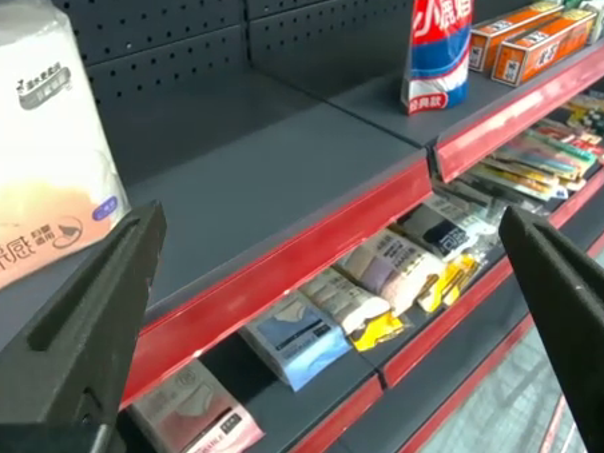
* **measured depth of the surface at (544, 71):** 55.6 cm
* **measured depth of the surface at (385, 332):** 76.6 cm
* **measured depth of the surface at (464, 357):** 115.4 cm
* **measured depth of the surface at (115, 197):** 34.2 cm
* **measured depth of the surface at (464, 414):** 117.5 cm
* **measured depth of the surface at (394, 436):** 100.9 cm
